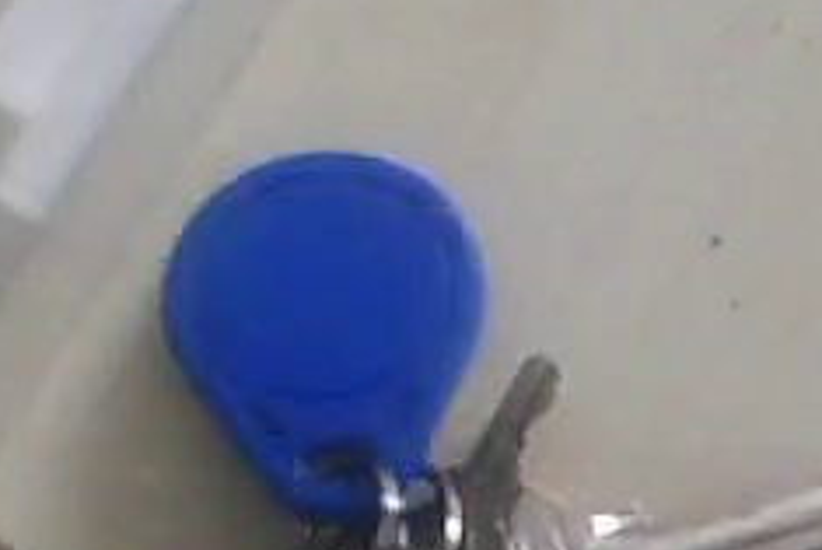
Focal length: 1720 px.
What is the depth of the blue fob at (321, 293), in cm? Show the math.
Physical size ≈ 3.1 cm
Edge pixels: (235, 180), (433, 438)
Size in pixels = √((433 - 235)² + (438 - 180)²) = 325 px
Distance = focal length × physical size / size in pixels = 1720 × 3.1 / 325 = 16.4 cm
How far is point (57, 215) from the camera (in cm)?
17.9
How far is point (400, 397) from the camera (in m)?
0.155
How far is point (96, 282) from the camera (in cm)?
17.7
